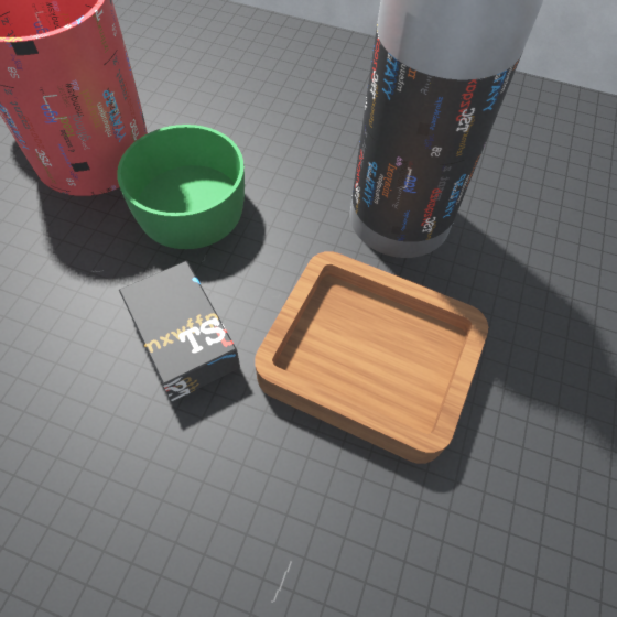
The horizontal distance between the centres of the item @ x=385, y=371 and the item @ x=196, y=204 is 0.143 m.
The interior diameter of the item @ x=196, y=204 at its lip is 0.065 m.
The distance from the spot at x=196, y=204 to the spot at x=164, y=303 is 0.081 m.
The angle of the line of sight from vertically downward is 31 deg.
